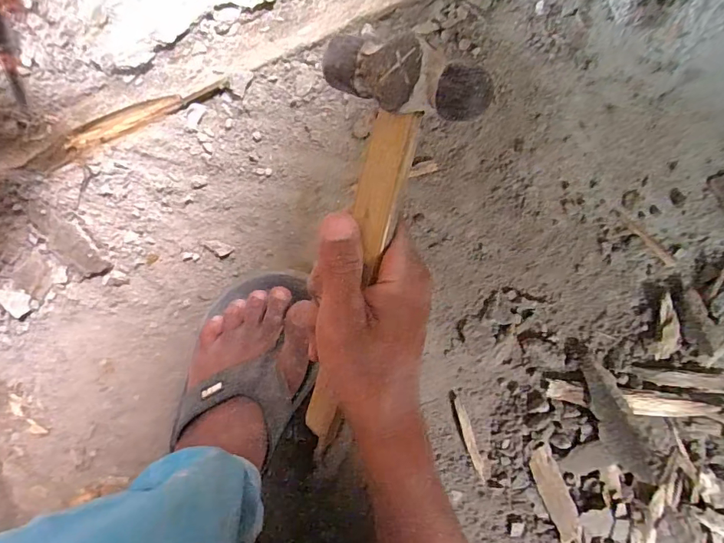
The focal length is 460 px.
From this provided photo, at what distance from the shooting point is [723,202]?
1.373 feet

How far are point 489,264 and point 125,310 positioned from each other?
0.347 meters

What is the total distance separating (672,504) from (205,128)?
0.566 metres

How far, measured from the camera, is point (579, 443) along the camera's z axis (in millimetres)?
438

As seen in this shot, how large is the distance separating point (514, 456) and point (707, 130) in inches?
13.57

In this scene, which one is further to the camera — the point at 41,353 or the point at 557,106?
the point at 41,353

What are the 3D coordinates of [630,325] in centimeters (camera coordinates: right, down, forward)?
(25.1, 5.0, 43.2)

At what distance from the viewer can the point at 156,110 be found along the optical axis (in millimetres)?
407

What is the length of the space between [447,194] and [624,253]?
0.559ft

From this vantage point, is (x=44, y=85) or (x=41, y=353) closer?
(x=44, y=85)

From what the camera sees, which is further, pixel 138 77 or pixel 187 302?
pixel 187 302

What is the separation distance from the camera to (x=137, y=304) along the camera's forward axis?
1.449 feet

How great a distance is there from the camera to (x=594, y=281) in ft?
1.399

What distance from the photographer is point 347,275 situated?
25.3 cm

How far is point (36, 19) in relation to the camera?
0.382 metres

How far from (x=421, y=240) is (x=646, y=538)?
14.08 inches

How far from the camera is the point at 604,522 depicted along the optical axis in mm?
448

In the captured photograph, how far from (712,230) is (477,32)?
10.92 inches

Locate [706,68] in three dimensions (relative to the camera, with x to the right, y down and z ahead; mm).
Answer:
(295, -174, 397)

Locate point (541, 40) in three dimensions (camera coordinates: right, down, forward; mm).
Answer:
(154, -198, 397)

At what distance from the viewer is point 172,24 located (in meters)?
0.383
